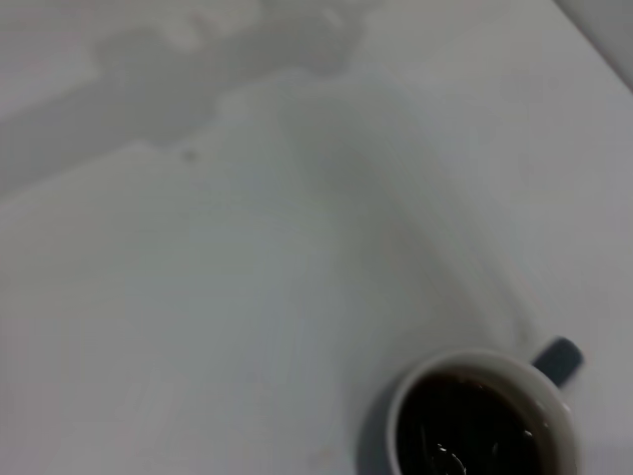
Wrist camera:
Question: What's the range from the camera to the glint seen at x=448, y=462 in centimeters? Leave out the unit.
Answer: 30.8

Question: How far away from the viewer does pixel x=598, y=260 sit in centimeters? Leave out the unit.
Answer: 38.3

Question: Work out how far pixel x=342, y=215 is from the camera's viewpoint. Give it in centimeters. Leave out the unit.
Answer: 38.9

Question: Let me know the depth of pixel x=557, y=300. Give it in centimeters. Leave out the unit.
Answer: 36.9

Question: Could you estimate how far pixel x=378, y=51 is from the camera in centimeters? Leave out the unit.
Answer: 45.4

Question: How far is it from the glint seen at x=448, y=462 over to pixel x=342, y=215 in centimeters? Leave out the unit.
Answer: 15.9

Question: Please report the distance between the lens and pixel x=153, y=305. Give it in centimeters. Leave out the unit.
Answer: 35.4

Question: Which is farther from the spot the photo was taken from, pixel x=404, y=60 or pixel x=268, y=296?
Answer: pixel x=404, y=60

